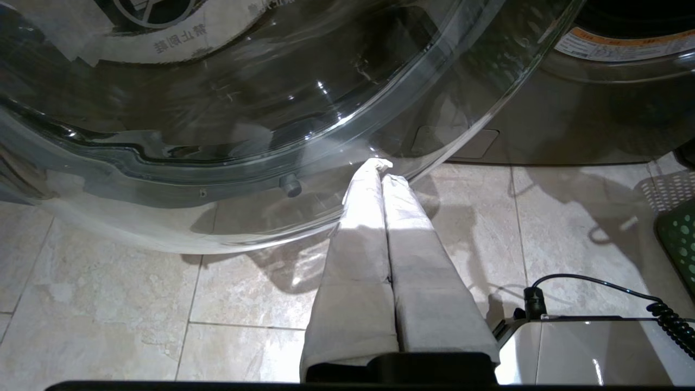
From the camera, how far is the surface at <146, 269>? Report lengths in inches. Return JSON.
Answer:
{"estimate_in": 28.0}
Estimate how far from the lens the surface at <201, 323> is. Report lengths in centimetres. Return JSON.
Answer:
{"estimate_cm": 67.4}
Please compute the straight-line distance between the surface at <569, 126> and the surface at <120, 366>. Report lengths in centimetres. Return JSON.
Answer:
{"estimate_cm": 95.6}
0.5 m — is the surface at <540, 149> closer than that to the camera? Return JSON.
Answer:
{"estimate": false}
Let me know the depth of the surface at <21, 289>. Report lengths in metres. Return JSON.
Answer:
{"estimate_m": 0.692}
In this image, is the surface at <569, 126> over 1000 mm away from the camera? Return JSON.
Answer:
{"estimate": false}
